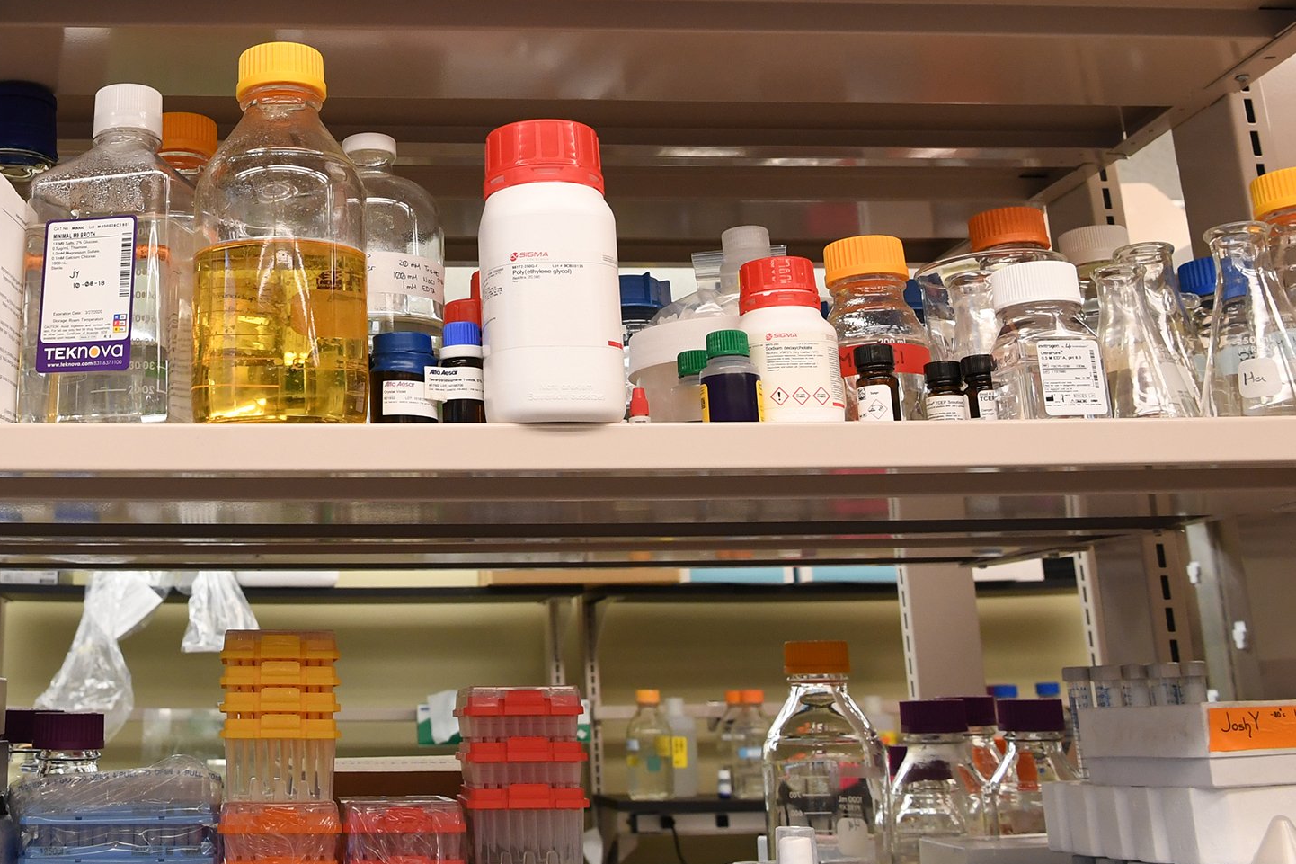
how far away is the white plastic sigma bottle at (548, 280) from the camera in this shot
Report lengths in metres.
About 0.816m.

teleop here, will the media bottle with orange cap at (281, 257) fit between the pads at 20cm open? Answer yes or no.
Yes.

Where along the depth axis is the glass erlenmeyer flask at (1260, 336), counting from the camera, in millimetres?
About 989mm.

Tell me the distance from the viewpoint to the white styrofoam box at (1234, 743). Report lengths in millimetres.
About 962mm.

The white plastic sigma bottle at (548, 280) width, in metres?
About 0.071m.

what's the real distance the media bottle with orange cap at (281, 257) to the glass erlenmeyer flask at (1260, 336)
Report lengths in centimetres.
About 61.9cm.

